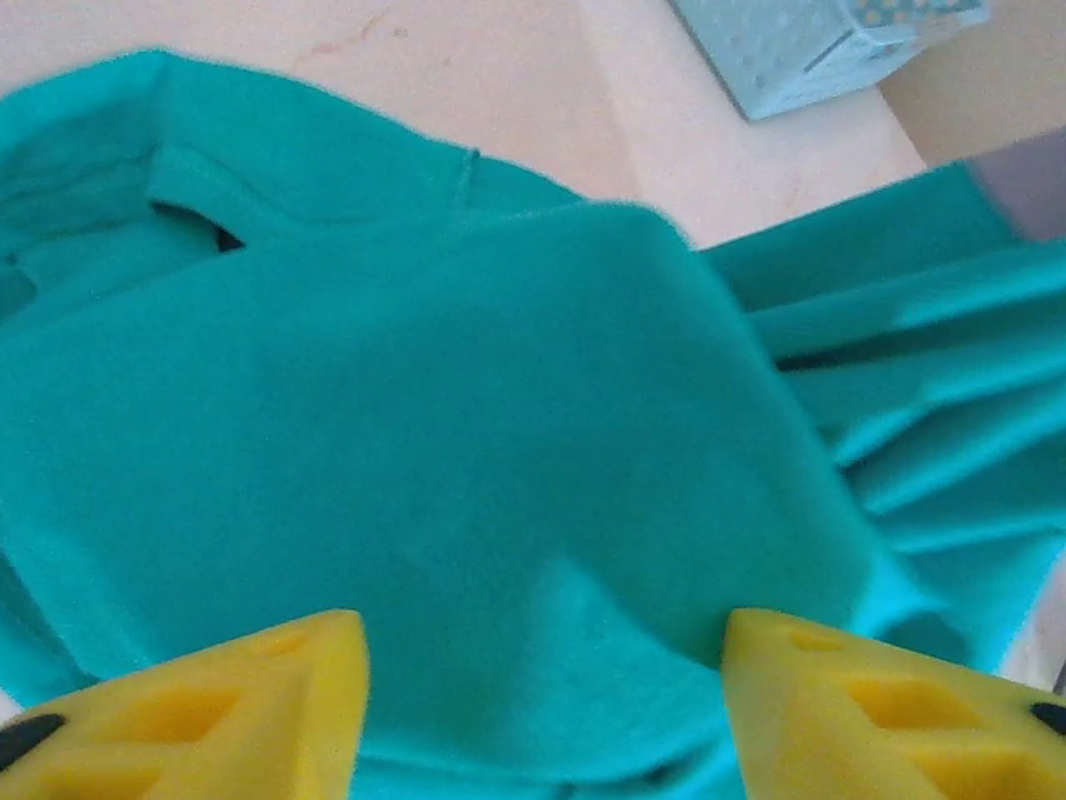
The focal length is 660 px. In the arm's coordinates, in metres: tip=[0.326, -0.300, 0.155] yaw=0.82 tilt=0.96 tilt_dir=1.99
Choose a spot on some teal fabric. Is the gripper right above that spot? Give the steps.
Teal fabric: pixel (738, 440)
Where the gripper would land: (510, 647)
Offset right in the image ≈ 0.022 m
Offset up in the image ≈ 0.028 m
Image right, in the arm's axes = (cos(yaw), sin(yaw)) = (cos(0.82), sin(0.82)) = (0.682, 0.731)
Image up, in the arm's axes = (-sin(yaw), cos(yaw)) = (-0.731, 0.682)
Move = offset right × image right + offset up × image up = 0.022 × (0.682, 0.731) + 0.028 × (-0.731, 0.682) = (-0.005, 0.035) m
Target = tip + move = (0.326, -0.300) + (-0.005, 0.035) = (0.321, -0.265) m
Distance to move = √((-0.005)² + 0.035²) = 0.035 m
Lined up (within 0.02 m)? 0.035 ≥ 0.02, so no
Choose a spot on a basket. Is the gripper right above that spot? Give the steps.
Basket: pixel (783, 54)
Where the gripper would land: (510, 647)
Offset right in the image ≈ 0.207 m
Offset up in the image ≈ 0.328 m
Image right, in the arm's axes = (cos(yaw), sin(yaw)) = (cos(0.82), sin(0.82)) = (0.682, 0.731)
Image up, in the arm's axes = (-sin(yaw), cos(yaw)) = (-0.731, 0.682)
Move = offset right × image right + offset up × image up = 0.207 × (0.682, 0.731) + 0.328 × (-0.731, 0.682) = (-0.099, 0.375) m
Target = tip + move = (0.326, -0.300) + (-0.099, 0.375) = (0.227, 0.075) m
Distance to move = √((-0.099)² + 0.375²) = 0.388 m
Lined up (within 0.02 m)? 0.388 ≥ 0.02, so no
